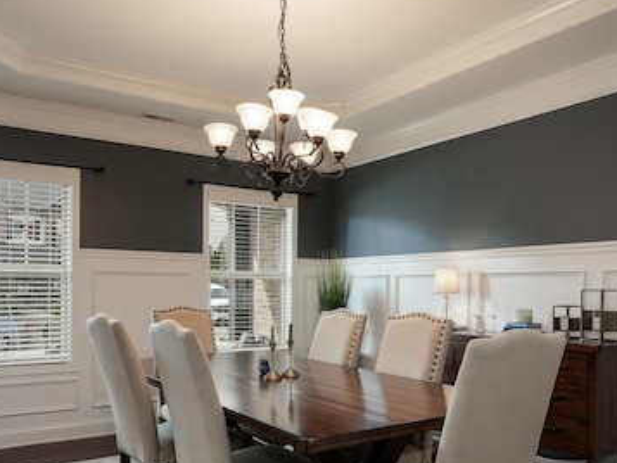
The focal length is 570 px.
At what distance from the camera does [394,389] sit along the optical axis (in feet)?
8.46

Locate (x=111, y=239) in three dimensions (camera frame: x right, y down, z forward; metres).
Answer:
(-1.66, 0.08, 4.73)

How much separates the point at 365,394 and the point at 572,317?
183cm

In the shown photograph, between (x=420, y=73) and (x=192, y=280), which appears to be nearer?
(x=420, y=73)

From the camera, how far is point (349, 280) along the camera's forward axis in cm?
567

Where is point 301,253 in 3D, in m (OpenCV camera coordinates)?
(-0.07, 0.24, 5.84)

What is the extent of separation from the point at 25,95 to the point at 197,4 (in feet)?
6.24

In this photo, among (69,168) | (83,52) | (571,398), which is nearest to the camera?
(571,398)

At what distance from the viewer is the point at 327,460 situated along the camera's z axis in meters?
2.12

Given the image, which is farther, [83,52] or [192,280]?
[192,280]

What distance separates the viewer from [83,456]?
3.89m

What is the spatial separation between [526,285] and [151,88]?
310 cm

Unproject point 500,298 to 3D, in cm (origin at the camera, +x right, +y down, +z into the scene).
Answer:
(141, 50, 419)

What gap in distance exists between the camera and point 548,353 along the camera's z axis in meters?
1.81

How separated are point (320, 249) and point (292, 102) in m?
3.35

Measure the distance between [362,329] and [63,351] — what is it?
2.53 metres

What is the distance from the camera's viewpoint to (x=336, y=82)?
171 inches

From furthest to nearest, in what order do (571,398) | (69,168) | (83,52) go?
1. (69,168)
2. (83,52)
3. (571,398)

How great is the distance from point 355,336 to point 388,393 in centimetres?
108

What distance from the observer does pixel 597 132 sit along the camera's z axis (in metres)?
3.74

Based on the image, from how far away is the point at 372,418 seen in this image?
6.50 feet

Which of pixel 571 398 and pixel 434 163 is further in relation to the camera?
pixel 434 163

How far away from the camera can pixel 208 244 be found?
5228mm
